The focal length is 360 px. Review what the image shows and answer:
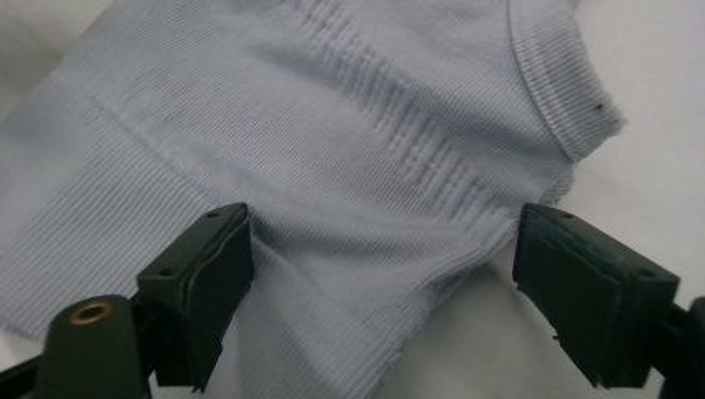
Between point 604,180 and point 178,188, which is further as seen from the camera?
point 604,180

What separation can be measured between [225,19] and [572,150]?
108 millimetres

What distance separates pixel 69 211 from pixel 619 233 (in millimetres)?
156

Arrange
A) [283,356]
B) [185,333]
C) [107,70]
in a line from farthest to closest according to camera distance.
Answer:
[107,70] > [283,356] > [185,333]

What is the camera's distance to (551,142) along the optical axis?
9.6 cm

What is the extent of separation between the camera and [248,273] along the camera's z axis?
0.089 metres

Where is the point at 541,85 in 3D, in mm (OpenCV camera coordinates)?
(49, -29, 93)

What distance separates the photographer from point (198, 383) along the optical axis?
0.065 metres

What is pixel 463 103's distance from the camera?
9.8cm

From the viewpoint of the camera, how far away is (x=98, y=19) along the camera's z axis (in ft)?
0.373

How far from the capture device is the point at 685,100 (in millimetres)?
131

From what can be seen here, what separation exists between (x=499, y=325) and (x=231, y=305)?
72mm

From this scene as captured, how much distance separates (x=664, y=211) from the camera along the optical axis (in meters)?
0.111

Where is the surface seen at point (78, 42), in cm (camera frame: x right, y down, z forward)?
(-8.6, -5.0, 11.3)

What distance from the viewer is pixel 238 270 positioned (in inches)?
3.27

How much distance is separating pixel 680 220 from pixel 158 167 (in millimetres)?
153

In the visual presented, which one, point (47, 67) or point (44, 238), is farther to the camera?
point (47, 67)

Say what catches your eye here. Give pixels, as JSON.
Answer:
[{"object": "ribbed band", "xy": [552, 75]}]
